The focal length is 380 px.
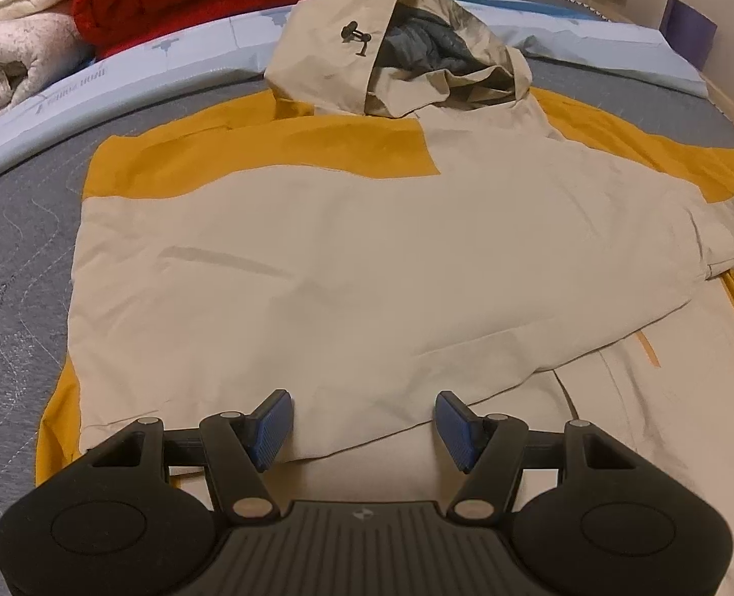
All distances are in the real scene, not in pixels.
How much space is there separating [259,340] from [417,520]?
153mm

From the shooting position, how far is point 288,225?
9.06 inches

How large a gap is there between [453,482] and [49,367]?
0.266 m

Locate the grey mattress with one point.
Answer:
(16, 252)

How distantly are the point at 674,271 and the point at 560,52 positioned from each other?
1.379 feet

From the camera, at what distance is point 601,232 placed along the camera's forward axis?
249 millimetres

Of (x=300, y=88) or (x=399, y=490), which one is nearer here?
(x=399, y=490)

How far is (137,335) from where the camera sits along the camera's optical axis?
0.194 meters

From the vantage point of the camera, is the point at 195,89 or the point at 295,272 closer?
the point at 295,272

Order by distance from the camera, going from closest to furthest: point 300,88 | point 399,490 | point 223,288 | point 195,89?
point 399,490 → point 223,288 → point 300,88 → point 195,89

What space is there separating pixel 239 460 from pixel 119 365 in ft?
0.504

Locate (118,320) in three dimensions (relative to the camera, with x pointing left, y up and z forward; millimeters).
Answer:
(149, -13, 198)

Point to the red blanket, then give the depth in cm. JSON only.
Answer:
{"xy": [184, 4], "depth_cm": 42.9}

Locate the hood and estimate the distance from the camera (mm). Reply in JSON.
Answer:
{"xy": [340, 54], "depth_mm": 291}

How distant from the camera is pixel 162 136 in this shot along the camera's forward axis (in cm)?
27.9

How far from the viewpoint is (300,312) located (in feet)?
0.672

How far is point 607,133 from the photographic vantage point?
33.9cm

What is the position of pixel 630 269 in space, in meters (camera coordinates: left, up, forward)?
(-0.192, 0.022, 0.233)

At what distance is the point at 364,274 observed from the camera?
218 mm

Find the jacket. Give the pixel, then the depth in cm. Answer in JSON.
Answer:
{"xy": [356, 252], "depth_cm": 22.5}

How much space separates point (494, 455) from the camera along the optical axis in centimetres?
8.0
